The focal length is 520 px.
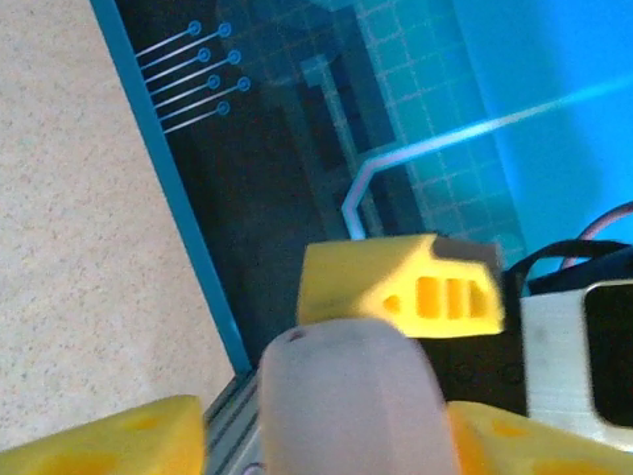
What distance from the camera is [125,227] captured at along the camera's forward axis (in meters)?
0.57

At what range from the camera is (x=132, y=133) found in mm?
630

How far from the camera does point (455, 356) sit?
168 mm

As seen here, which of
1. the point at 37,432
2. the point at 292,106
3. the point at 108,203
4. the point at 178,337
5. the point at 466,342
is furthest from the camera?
the point at 292,106

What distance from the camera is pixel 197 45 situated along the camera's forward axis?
0.68 m

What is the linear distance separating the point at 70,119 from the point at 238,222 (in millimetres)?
257

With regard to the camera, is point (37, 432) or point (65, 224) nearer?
point (37, 432)

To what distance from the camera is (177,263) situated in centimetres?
64.1

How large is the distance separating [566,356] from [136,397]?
449mm

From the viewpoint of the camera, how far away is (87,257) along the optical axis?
0.50m

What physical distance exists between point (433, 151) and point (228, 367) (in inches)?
15.15

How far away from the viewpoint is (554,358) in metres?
0.16

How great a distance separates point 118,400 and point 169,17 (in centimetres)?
49.0

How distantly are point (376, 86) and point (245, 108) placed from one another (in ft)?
0.57

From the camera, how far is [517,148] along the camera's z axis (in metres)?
0.61

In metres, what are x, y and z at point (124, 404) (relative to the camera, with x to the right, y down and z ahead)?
(-0.184, 0.160, 0.489)

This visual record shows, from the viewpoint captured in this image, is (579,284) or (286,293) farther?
(286,293)

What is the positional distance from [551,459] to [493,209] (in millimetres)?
598

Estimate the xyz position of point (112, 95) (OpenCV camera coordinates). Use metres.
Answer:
(-0.246, -0.171, 0.615)

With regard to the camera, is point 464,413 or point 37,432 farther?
point 37,432

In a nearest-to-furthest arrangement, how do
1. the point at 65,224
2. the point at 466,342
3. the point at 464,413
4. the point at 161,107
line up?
the point at 464,413, the point at 466,342, the point at 65,224, the point at 161,107

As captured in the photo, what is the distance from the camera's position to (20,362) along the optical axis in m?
0.40

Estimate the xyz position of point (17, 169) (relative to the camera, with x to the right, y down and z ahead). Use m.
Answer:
(-0.266, -0.060, 0.452)
